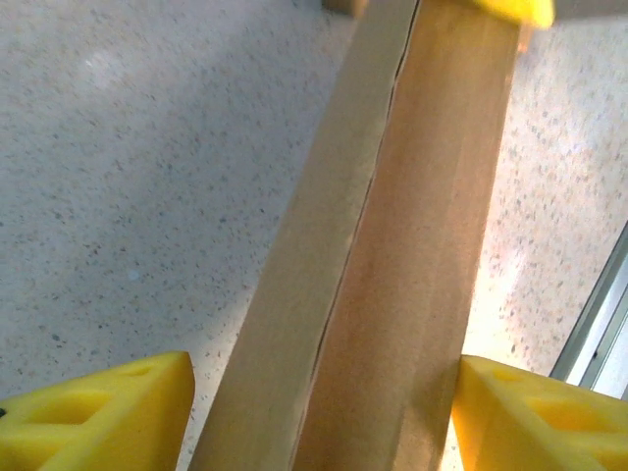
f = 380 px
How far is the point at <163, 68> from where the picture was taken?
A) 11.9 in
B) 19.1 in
A) 11.9 in
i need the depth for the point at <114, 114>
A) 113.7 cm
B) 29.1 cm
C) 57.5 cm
B) 29.1 cm
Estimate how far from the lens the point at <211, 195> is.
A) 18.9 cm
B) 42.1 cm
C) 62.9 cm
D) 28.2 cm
D) 28.2 cm
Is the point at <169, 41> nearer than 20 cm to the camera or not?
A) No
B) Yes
A) No
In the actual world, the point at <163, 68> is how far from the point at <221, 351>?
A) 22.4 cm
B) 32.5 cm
A) 22.4 cm
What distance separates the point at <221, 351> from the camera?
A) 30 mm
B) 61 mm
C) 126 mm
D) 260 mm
D) 260 mm
